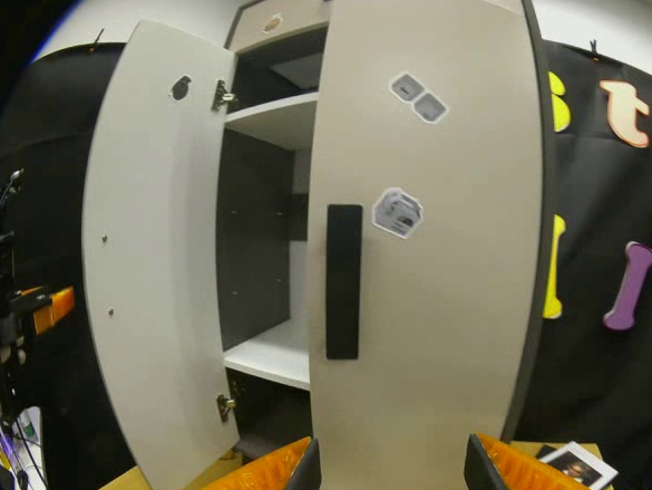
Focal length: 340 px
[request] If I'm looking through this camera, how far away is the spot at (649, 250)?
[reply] roughly 24.9 inches
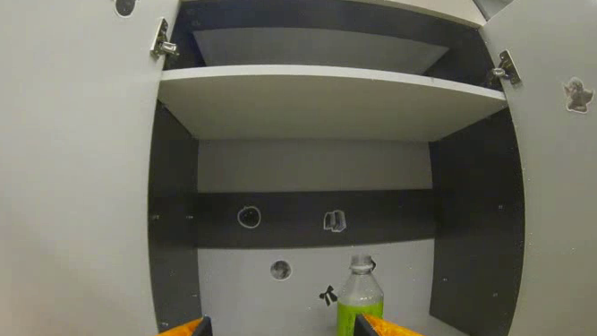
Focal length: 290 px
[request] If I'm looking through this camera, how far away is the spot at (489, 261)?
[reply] roughly 14.6 inches
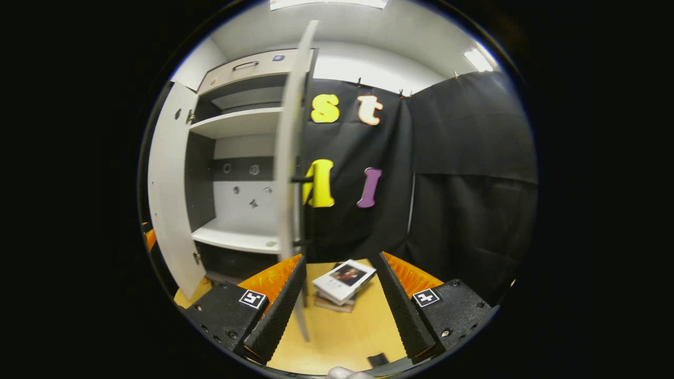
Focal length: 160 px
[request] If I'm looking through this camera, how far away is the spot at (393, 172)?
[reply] roughly 42.0 inches
